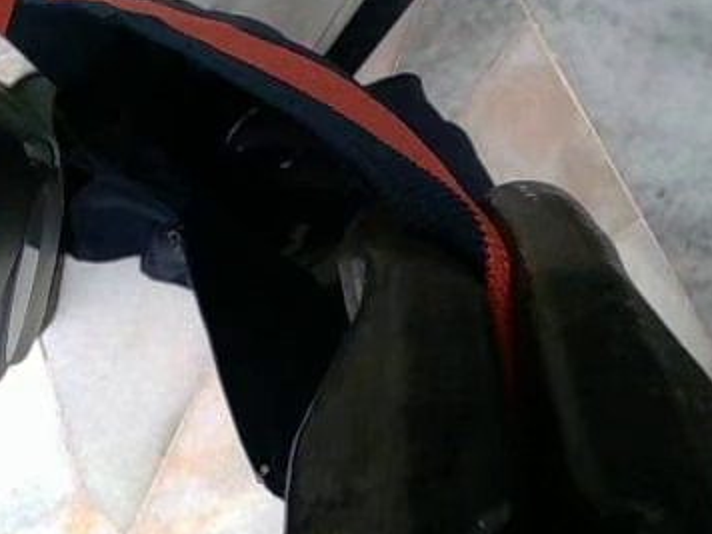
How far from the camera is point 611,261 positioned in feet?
0.250

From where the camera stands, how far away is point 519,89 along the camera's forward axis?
59.8cm

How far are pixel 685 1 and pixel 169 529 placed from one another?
57.4 cm

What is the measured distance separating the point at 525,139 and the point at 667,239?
16.4cm

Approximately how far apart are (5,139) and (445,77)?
37.7cm

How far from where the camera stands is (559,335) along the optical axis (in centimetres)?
6.5

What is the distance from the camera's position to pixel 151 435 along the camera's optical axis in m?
0.616

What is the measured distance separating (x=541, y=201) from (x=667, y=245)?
25.21 inches

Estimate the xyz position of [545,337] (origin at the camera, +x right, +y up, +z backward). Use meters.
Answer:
(0.015, -0.005, -0.066)

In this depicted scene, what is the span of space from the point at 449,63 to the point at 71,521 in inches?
17.43

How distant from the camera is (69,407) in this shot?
591mm

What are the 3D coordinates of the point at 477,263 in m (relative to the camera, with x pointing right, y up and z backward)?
(0.011, 0.001, -0.075)

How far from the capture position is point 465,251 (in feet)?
0.250

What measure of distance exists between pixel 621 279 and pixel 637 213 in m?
0.625

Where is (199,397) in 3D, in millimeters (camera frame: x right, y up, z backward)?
(-117, -96, -615)

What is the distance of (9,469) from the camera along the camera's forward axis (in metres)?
0.596

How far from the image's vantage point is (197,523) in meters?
0.651

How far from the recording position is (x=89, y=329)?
574 mm
